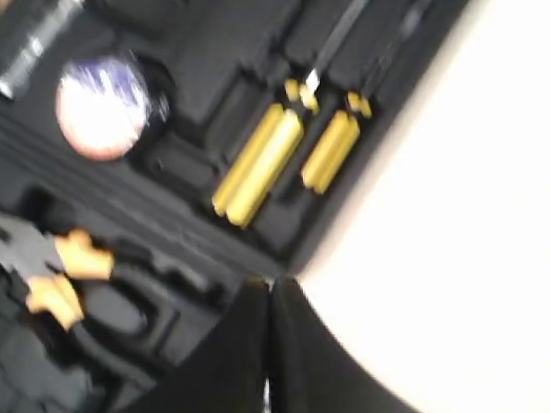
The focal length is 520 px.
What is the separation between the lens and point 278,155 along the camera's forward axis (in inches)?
9.94

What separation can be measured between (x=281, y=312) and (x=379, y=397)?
3.0 centimetres

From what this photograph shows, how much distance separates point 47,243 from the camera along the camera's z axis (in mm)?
259

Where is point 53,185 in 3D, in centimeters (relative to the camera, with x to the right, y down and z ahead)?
(-11.0, -1.0, 25.4)

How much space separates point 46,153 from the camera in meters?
0.259

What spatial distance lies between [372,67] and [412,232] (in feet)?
0.278

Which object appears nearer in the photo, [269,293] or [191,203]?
[269,293]

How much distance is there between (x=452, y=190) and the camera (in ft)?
0.876

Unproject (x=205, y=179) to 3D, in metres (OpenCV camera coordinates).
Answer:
(-0.035, -0.014, 0.261)

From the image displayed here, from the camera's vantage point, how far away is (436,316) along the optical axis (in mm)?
260

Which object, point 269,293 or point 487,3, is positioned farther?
point 487,3

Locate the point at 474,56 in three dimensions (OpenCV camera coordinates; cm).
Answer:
(10.4, -7.8, 27.3)

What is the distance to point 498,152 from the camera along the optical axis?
26.7 centimetres

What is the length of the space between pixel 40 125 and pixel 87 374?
0.126 metres

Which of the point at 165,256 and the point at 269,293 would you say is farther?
the point at 165,256

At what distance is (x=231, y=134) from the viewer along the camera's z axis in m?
0.257

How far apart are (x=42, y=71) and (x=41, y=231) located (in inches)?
3.34

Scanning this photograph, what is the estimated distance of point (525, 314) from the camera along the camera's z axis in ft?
0.841

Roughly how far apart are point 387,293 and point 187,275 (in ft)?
0.327

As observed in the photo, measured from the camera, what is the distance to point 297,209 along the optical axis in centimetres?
25.6

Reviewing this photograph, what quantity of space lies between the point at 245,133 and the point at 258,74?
31 millimetres
